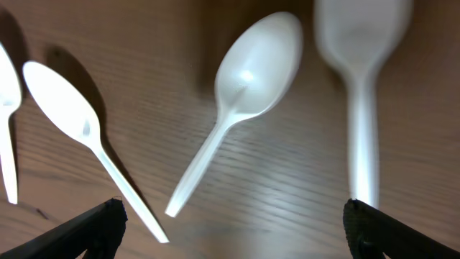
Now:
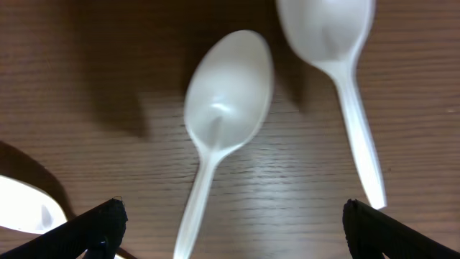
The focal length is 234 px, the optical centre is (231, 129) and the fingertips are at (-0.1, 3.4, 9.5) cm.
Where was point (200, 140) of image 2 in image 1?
[222, 100]
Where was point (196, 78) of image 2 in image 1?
[235, 46]
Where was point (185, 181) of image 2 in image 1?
[200, 136]
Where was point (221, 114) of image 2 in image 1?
[247, 83]
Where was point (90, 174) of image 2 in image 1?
[129, 105]
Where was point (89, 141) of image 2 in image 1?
[137, 78]
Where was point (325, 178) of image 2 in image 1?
[322, 173]
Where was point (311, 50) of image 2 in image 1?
[334, 49]
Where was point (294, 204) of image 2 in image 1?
[288, 189]
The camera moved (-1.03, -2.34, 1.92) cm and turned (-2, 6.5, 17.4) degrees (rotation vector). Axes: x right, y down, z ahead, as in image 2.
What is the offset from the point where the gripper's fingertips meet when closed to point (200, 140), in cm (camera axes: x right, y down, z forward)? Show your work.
Same point in image 1: (222, 100)
Lens distortion: small
Corrected for the turn = (222, 100) rotated by (2, -6.5, -17.4) degrees = (186, 100)
Disparity in y = 100 − 140 = -40 px
Pixels from centre = 100 − 129 = -29 px
Depth = (focal length × move down − pixels from centre × move ahead) ÷ disparity = (234 × (-2.34) − (-29) × 1.92) ÷ (-40) = (-547.56 − (-55.68)) ÷ (-40) = -491.88 ÷ (-40) = 12.3 cm
Right of the camera = (x − centre x) × depth ÷ focal length = (200 − 231) × 12.3 ÷ 234 = -1.6 cm
Down from the camera = (y − centre y) × depth ÷ focal length = (140 − 129) × 12.3 ÷ 234 = 0.6 cm
From the fingertips = (right, down, depth) − fingertips = (-1.6, 0.6, 12.3) − (-0.1, 3.4, 9.5) = (-1.5, -2.8, 2.8) cm
Would the fingertips close on that exact spot? no
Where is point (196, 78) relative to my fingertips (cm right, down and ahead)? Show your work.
Same point in image 1: (235, 46)
Lens distortion: small
Corrected for the turn = (235, 46) rotated by (2, -6.5, -17.4) degrees = (182, 43)
Disparity in y = 43 − 78 = -35 px
Pixels from centre = 43 − 129 = -86 px
Depth = (focal length × move down − pixels from centre × move ahead) ÷ disparity = (234 × (-2.34) − (-86) × 1.92) ÷ (-35) = (-547.56 − (-165.12)) ÷ (-35) = -382.44 ÷ (-35) = 10.9 cm
Right of the camera = (x − centre x) × depth ÷ focal length = (196 − 231) × 10.9 ÷ 234 = -1.6 cm
Down from the camera = (y − centre y) × depth ÷ focal length = (78 − 129) × 10.9 ÷ 234 = -2.4 cm
From the fingertips = (right, down, depth) − fingertips = (-1.6, -2.4, 10.9) − (-0.1, 3.4, 9.5) = (-1.5, -5.8, 1.4) cm
Would the fingertips close on that exact spot? no
